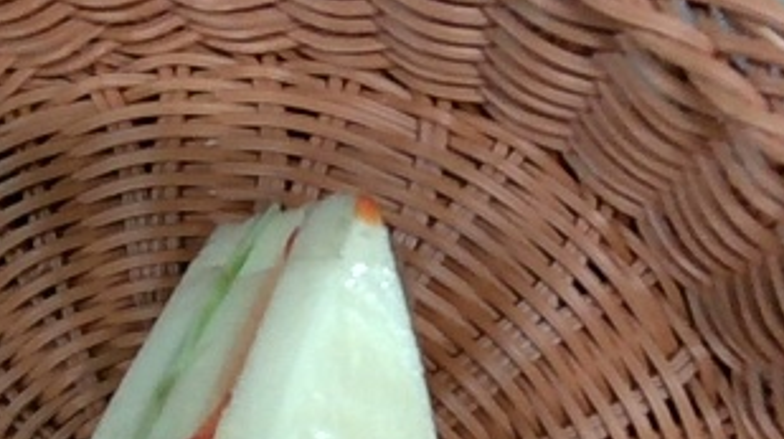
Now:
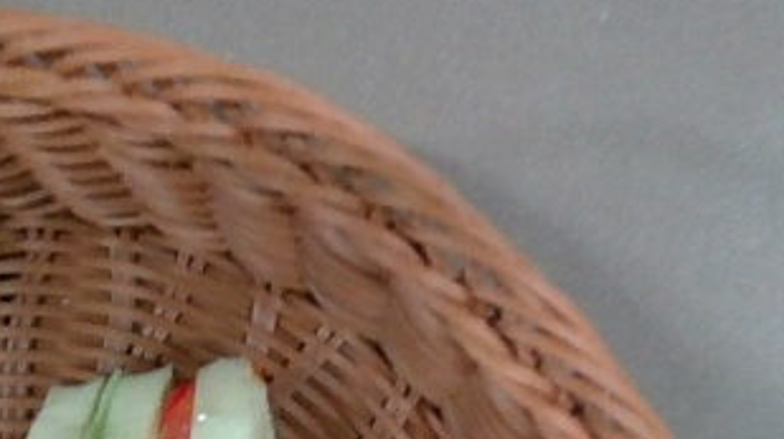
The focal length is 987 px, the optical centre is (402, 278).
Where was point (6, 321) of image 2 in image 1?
[146, 169]
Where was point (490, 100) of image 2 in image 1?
out of view
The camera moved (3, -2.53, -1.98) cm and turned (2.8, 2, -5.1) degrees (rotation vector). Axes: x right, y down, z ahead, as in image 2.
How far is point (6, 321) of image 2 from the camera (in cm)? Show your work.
In image 1: (146, 169)
Lens distortion: small
With the camera's turn undone = (146, 169) rotated by (-2.8, -2, 5.1) degrees = (119, 193)
Shift in y = 193 - 321 = -128 px
Pixels from centre = 193 - 278 = -85 px
Depth = (focal length * move down - pixels from centre * move ahead) / shift = (987 * (-2.53) - (-85) * (-1.98)) / (-128) = (-2497.11 - 168.3) / (-128) = -2665.41 / (-128) = 20.8 cm
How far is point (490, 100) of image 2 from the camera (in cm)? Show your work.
In image 1: out of view, so can't triangulate
Depth by eye: about 21.4 cm
